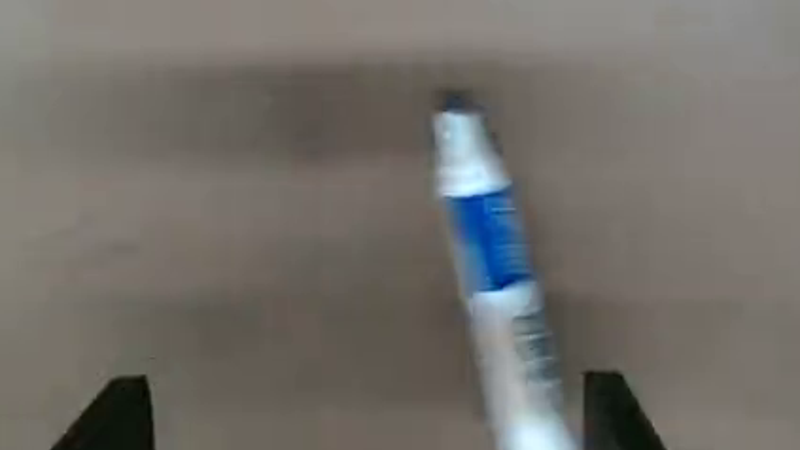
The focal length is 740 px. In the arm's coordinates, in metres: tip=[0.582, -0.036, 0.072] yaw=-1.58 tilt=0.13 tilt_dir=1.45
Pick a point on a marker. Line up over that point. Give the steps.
Marker: pixel (505, 316)
Spot straight below the gripper: (415, 277)
Gap right in the picture ≈ 0.027 m
Gap up in the picture ≈ -0.009 m
Picture right, in the arm's axes = (cos(yaw), sin(yaw)) = (cos(-1.58), sin(-1.58)) = (-0.009, -1.000)
Picture up, in the arm's axes = (-sin(yaw), cos(yaw)) = (1.000, -0.009)
Move = gap right · picture right + gap up · picture up = 0.027 · (-0.009, -1.000) + (-0.009) · (1.000, -0.009) = (-0.009, -0.027) m
Goal = tip + move = (0.582, -0.036) + (-0.009, -0.027) = (0.573, -0.063) m
Distance to move = √((-0.009)² + (-0.027)²) = 0.028 m
Lined up before moving (within 0.02 m)? 0.028 ≥ 0.02, so no
